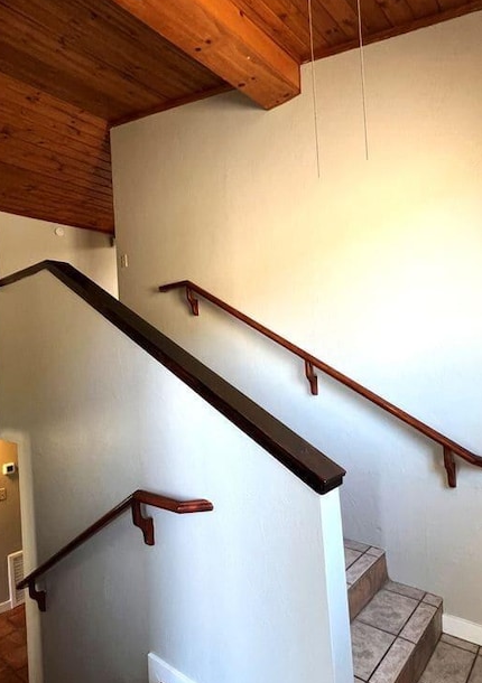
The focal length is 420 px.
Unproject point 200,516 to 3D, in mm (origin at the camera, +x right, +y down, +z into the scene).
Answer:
(-138, 623, 1524)

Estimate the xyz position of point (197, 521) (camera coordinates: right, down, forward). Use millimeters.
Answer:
(-147, 642, 1533)

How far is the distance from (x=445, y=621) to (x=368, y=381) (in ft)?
3.89

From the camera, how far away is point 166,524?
65.7 inches

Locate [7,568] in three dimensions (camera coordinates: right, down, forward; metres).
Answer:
(-2.30, 2.25, 4.42)

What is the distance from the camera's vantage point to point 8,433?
2651 mm

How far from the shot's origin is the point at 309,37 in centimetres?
217

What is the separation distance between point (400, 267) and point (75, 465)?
1.92m

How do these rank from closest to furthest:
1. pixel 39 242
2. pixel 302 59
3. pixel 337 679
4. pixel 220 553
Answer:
pixel 337 679, pixel 220 553, pixel 302 59, pixel 39 242

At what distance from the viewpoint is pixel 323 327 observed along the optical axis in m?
2.29

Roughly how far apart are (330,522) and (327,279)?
1395mm

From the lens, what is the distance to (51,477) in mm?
2438

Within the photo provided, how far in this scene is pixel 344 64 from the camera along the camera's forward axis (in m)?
2.19

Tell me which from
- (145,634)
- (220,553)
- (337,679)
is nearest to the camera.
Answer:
(337,679)

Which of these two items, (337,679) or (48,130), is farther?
(48,130)

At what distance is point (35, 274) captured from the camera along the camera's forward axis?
2.41 m

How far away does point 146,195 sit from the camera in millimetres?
3088

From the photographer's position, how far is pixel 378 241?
2099 mm

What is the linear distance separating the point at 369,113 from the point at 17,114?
8.11ft

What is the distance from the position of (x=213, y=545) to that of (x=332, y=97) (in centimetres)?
224

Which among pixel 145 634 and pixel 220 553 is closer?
pixel 220 553

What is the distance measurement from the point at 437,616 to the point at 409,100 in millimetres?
2469

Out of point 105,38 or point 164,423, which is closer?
point 164,423
